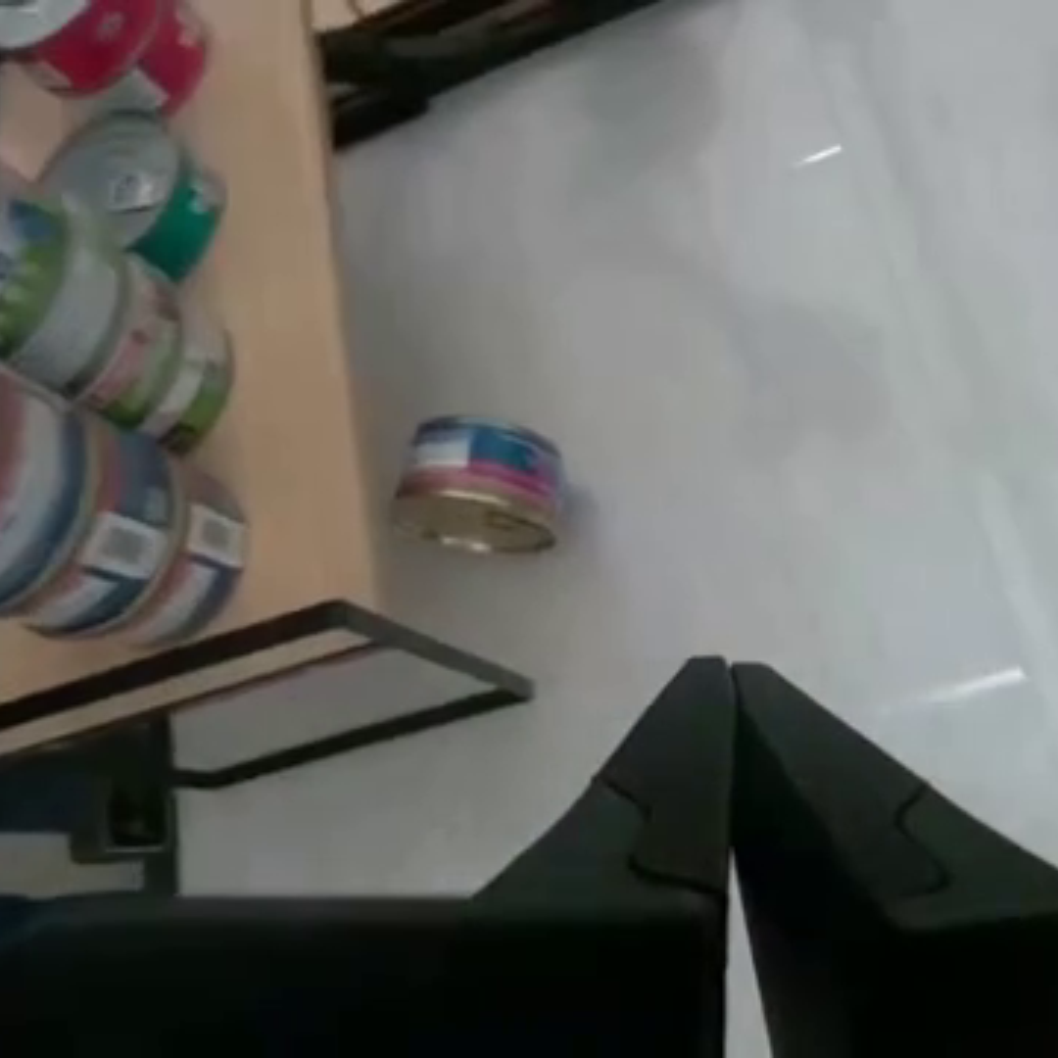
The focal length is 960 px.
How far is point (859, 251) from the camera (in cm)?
52.1
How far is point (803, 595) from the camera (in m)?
0.477
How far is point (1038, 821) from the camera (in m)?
0.419
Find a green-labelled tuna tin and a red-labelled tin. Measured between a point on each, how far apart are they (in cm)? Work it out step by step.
Green-labelled tuna tin: at (124, 166), depth ≈ 43.8 cm
Red-labelled tin: at (66, 60), depth ≈ 44.5 cm
Gap across the image ≈ 6.2 cm
Depth gap = 44.5 - 43.8 = 0.7 cm
Total distance = √(gap across the image² + depth gap²) = √(6.2² + 0.7²) = 6.2 cm
